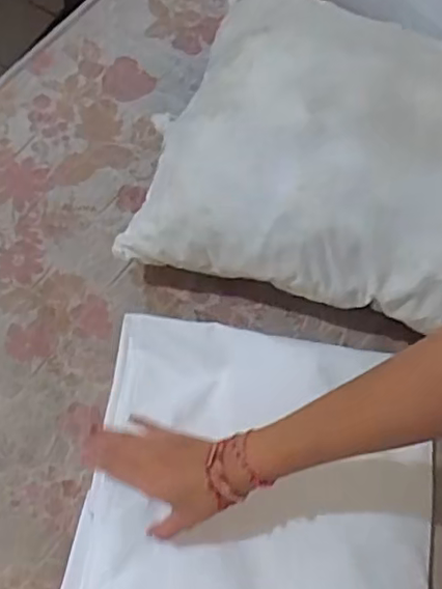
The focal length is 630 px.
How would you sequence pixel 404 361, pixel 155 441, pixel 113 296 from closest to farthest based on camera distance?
pixel 404 361 → pixel 155 441 → pixel 113 296

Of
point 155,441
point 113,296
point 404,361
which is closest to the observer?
point 404,361

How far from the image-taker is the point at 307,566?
1.911 ft

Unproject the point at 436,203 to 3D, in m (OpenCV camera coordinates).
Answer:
(0.192, -0.080, 0.618)

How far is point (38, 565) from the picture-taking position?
0.583 metres

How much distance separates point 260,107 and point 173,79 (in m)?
0.298

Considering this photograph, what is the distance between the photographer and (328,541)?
0.591 meters

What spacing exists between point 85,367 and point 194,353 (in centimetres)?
12.5

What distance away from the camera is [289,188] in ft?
2.040

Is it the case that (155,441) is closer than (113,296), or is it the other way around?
(155,441)

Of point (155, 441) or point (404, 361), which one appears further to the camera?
point (155, 441)

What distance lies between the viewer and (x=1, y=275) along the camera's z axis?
0.731m

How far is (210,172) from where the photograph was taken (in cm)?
65.6

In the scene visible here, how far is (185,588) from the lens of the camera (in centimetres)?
56.4

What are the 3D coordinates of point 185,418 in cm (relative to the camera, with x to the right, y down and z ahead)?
(-4.2, 13.9, 68.5)

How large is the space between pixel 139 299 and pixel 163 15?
1.572 ft

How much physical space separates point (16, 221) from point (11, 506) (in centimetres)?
35.5

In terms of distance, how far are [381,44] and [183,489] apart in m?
0.506

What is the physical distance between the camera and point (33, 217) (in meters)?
0.776

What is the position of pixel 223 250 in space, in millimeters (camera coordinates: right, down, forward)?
(-1, -43, 658)

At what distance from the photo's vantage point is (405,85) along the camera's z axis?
0.666m

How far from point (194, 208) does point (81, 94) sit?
1.126ft
